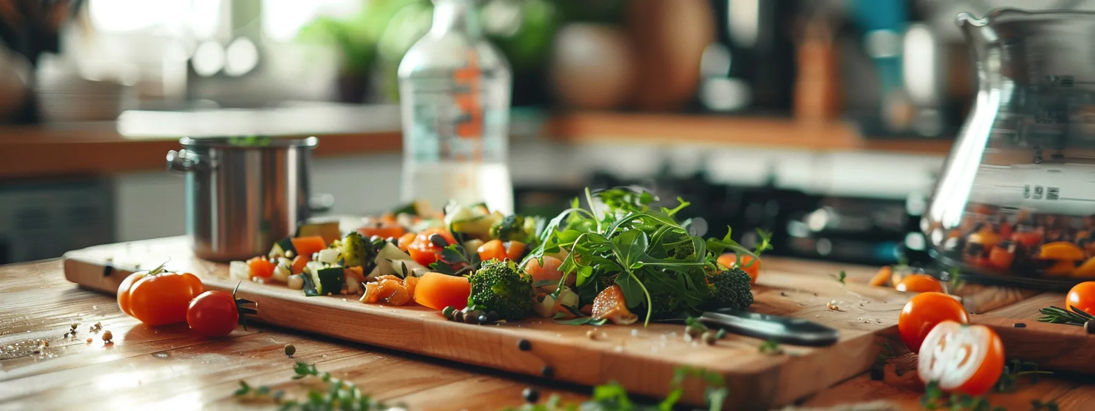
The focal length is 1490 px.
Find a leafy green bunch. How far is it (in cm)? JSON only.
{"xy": [635, 251], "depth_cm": 83.4}
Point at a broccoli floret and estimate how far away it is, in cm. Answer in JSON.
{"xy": [501, 289], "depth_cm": 81.7}
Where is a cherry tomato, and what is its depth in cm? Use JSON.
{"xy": [962, 358], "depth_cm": 74.6}
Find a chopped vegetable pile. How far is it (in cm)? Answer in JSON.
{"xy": [523, 262], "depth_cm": 86.6}
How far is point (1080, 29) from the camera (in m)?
0.922
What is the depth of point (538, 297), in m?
0.844
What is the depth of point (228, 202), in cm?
103.4
